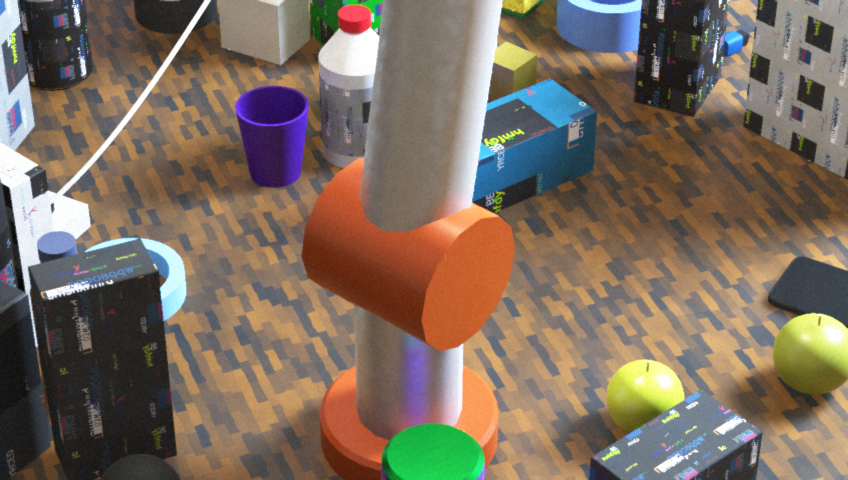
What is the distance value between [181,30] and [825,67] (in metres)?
0.678

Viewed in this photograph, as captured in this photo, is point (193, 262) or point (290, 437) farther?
point (193, 262)

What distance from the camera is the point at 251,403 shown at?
1.638m

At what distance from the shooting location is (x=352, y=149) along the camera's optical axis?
1.890m

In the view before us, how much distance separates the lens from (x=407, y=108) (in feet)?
4.560

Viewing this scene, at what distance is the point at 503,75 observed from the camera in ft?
6.509

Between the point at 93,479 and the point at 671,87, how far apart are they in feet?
2.388

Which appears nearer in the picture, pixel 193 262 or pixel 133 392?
pixel 133 392

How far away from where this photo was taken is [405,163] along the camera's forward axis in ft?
4.623

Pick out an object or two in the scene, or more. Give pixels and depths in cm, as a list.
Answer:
- cup (273,133): 183.2 cm
- bottle (347,86): 184.8 cm

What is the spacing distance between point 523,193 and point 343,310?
229 millimetres

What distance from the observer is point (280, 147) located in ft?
6.054

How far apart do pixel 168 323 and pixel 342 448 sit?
0.250 metres

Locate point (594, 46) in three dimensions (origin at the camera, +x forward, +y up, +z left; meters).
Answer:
(2.070, 0.201, -0.177)

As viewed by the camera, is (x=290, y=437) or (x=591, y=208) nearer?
(x=290, y=437)

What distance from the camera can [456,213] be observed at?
143.8cm

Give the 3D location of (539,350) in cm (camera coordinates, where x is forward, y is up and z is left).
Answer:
(169.2, -9.4, -9.8)

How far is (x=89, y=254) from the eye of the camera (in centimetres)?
149.0
